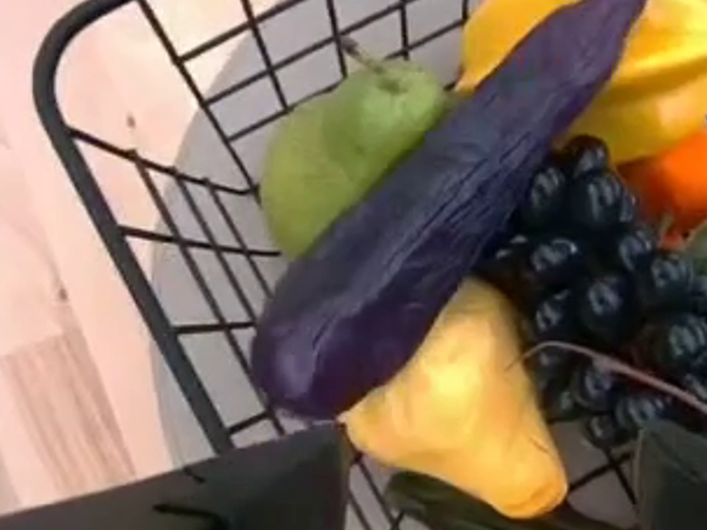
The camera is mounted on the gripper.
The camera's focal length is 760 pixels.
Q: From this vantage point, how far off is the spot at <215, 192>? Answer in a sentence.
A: The camera is separated from the spot at <215, 192> by 11.8 in.
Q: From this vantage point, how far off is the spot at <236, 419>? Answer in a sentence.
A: The camera is separated from the spot at <236, 419> by 12.1 in.
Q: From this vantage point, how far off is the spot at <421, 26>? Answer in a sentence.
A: The camera is separated from the spot at <421, 26> by 12.7 in.
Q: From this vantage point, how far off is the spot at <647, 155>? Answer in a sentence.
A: The camera is separated from the spot at <647, 155> by 10.5 in.
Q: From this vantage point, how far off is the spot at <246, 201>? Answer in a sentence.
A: The camera is separated from the spot at <246, 201> by 12.5 in.
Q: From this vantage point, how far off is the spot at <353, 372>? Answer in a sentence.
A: The camera is separated from the spot at <353, 372> by 8.4 in.
